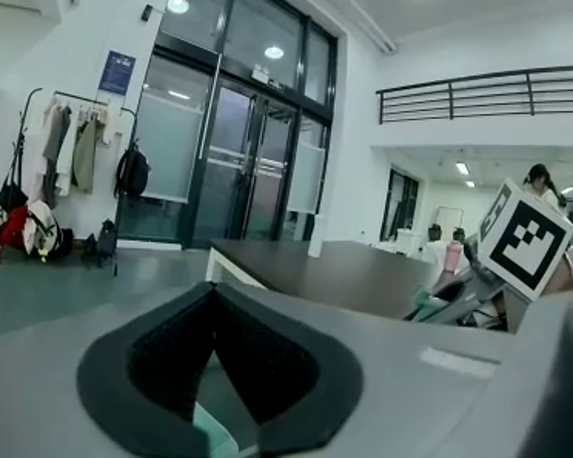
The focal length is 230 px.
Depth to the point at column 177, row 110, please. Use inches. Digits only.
97.9

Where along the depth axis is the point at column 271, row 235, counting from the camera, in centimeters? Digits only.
424.7

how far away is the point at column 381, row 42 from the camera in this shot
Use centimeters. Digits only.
476.0

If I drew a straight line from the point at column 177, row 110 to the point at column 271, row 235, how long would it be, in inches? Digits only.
103.7

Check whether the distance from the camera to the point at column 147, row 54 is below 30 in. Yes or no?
no

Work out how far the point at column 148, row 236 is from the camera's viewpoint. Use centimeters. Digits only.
270.0

